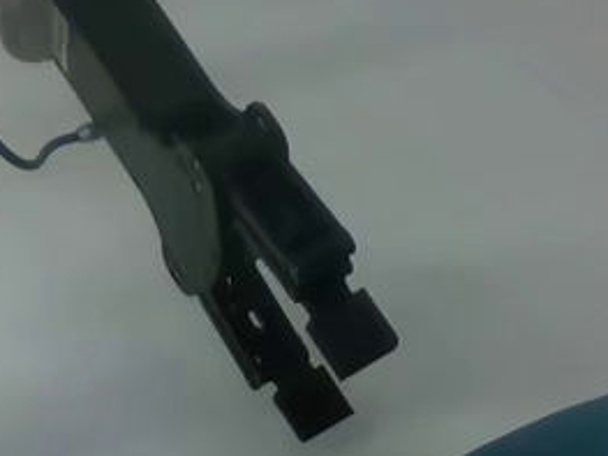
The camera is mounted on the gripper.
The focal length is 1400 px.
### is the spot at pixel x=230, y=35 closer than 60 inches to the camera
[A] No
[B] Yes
B

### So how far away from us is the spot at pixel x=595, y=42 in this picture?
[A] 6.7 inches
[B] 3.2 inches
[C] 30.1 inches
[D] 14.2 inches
C

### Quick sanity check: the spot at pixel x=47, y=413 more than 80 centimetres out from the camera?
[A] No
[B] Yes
A

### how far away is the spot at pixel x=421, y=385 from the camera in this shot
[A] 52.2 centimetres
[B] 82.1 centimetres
A

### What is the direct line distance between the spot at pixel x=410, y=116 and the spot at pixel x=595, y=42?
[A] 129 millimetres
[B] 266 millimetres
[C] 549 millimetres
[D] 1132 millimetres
A

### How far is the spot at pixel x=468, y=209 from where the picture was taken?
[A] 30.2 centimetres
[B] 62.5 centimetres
B

